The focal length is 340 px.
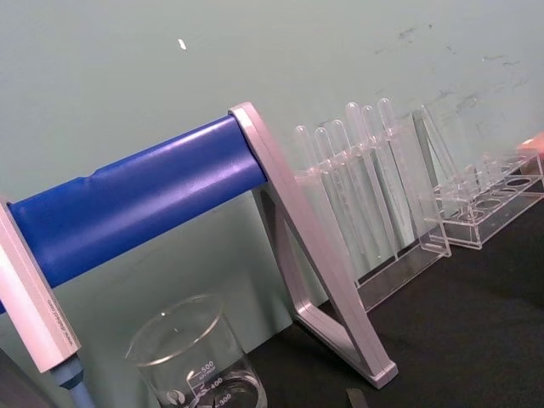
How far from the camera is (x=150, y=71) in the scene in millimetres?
331

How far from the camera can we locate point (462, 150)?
0.54m

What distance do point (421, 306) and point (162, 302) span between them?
0.969ft

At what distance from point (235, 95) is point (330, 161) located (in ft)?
0.46

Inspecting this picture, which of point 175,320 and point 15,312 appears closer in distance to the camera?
point 15,312

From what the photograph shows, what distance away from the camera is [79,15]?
0.30m

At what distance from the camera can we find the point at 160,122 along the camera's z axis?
1.153ft

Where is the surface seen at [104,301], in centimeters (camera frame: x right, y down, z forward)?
(-18.6, 11.3, 36.7)

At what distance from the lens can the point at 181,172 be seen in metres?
0.27

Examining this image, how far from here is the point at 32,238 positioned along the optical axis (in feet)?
0.73

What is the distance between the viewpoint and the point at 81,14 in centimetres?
30.0

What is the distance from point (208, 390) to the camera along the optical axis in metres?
0.29

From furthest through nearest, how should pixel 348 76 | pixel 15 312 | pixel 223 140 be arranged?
pixel 348 76, pixel 223 140, pixel 15 312

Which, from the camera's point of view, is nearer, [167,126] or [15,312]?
[15,312]

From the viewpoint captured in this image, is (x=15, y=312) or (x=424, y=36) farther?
(x=424, y=36)

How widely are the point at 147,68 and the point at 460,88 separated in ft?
1.48

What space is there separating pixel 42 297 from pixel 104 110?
191 millimetres

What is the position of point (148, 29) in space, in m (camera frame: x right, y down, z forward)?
(-0.121, -0.164, 0.321)

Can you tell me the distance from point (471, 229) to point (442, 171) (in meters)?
0.11

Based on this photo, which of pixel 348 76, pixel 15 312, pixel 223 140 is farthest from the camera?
pixel 348 76

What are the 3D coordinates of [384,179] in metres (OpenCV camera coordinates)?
(0.148, -0.025, 0.446)

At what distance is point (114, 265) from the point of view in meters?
0.36

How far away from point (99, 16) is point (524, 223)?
0.55 meters
